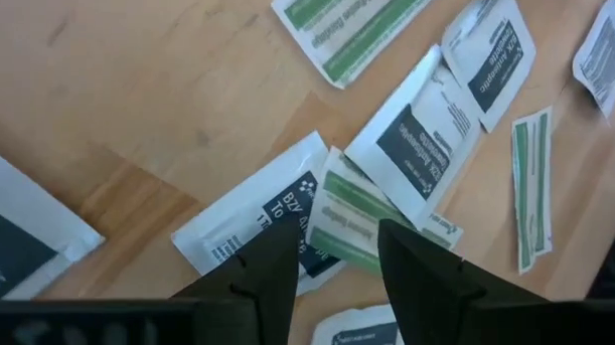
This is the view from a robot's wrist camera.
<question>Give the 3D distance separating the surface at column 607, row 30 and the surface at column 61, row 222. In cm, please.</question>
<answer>The distance separating the surface at column 607, row 30 and the surface at column 61, row 222 is roughly 26.5 centimetres.</answer>
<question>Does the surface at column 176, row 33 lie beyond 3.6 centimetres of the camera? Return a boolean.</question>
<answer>true</answer>
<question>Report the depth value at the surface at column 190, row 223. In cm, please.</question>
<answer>In this image, the depth of the surface at column 190, row 223 is roughly 9.5 centimetres.</answer>
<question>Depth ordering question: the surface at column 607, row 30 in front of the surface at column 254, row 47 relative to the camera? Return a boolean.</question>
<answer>false</answer>
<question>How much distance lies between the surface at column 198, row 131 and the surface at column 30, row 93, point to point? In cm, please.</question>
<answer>The distance from the surface at column 198, row 131 to the surface at column 30, row 93 is 3.7 centimetres.</answer>
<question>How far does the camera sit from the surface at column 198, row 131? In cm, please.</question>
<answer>From where the picture was taken, the surface at column 198, row 131 is about 9.1 centimetres away.</answer>
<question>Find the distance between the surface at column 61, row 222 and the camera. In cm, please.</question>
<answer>The surface at column 61, row 222 lies at roughly 8.0 centimetres from the camera.</answer>
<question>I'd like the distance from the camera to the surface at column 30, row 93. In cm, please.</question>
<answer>The distance from the camera to the surface at column 30, row 93 comes out to 7.3 centimetres.</answer>
